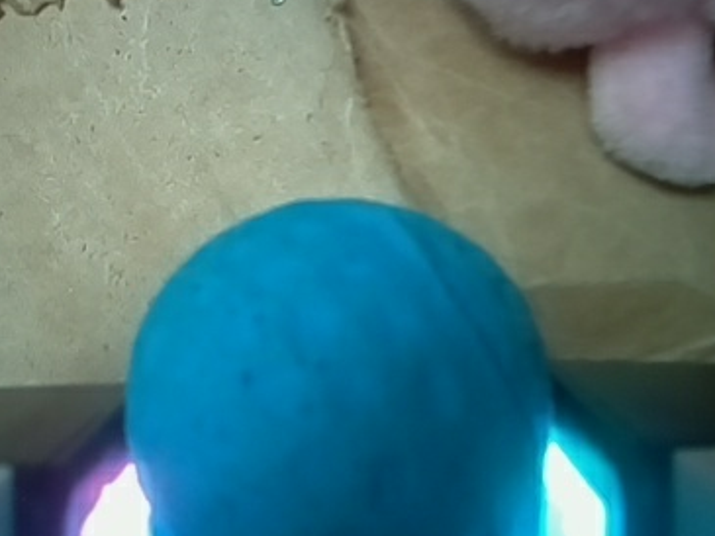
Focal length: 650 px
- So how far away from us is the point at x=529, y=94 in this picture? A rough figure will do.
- 8 cm
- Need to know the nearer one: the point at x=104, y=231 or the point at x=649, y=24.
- the point at x=649, y=24
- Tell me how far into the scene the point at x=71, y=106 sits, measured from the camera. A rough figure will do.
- 9 cm
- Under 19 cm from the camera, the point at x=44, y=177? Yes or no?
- yes
